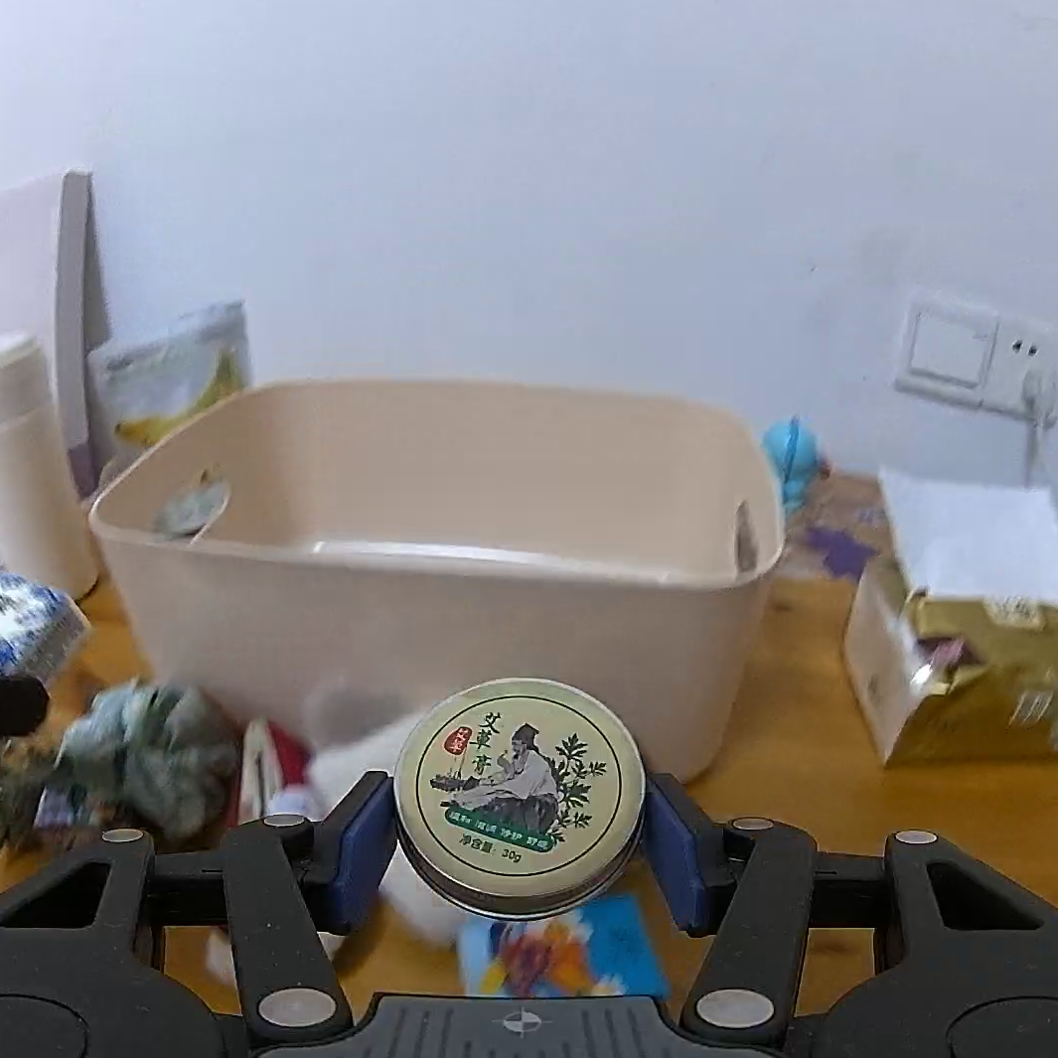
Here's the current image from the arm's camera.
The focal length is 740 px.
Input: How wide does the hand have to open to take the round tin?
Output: It measures about 0.045m.
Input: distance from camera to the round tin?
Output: It's 0.135m away.
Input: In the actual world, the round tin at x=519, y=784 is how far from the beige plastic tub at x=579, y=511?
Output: Somewhere around 0.328m.
